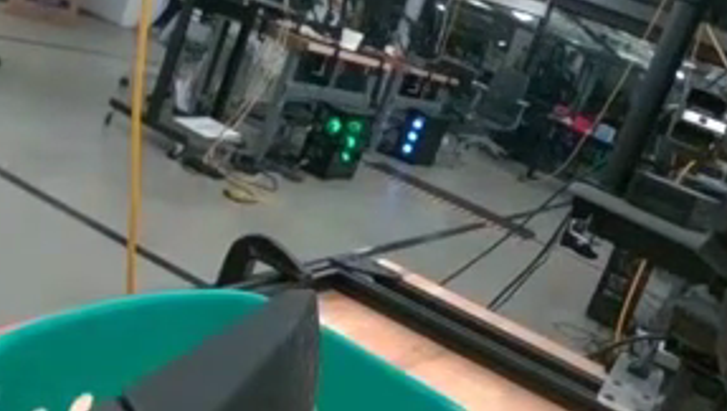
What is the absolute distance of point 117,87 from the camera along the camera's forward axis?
471.4 cm

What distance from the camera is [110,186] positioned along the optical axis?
3.204 meters

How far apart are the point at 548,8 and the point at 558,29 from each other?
0.146m

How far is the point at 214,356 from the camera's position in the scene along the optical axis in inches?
3.41

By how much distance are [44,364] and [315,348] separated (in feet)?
0.930

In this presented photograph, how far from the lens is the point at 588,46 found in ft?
15.694

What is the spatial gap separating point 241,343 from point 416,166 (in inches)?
194.95

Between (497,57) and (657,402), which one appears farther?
(497,57)

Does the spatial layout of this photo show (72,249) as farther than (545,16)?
No

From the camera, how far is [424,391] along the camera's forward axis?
44.1cm

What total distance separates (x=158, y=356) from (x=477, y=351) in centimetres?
40.8

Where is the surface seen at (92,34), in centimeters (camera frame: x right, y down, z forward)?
(-171.7, -109.8, 543.5)

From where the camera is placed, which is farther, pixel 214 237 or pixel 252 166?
pixel 252 166

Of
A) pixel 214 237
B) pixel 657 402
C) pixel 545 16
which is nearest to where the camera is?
pixel 657 402

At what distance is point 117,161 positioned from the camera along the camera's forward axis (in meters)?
3.514

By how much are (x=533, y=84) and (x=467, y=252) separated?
1470 millimetres

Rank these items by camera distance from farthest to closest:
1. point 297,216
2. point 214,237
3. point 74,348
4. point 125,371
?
point 297,216
point 214,237
point 125,371
point 74,348

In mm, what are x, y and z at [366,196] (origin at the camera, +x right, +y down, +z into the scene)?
(24, -47, 4261)

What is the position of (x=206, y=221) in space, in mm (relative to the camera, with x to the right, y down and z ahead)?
(-595, 62, 3253)

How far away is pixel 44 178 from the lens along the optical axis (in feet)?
9.941

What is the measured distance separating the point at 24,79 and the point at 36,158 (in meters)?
1.201

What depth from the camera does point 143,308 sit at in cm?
39.8

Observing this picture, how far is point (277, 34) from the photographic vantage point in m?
3.913
